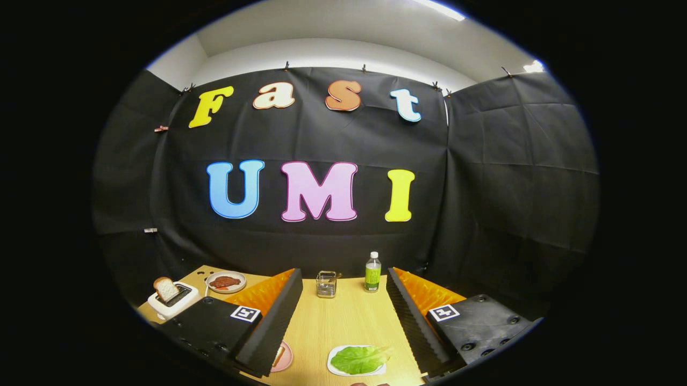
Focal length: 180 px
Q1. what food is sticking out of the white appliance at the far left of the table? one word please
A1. bread

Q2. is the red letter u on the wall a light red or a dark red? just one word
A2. blue

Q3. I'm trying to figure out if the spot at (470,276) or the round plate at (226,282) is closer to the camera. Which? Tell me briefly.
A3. The round plate at (226,282) is closer to the camera.

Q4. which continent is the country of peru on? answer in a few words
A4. south america

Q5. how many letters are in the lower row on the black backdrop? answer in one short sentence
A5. there are three letters in the lower row.

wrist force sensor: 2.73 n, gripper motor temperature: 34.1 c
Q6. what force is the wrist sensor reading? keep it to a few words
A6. 2.73 n

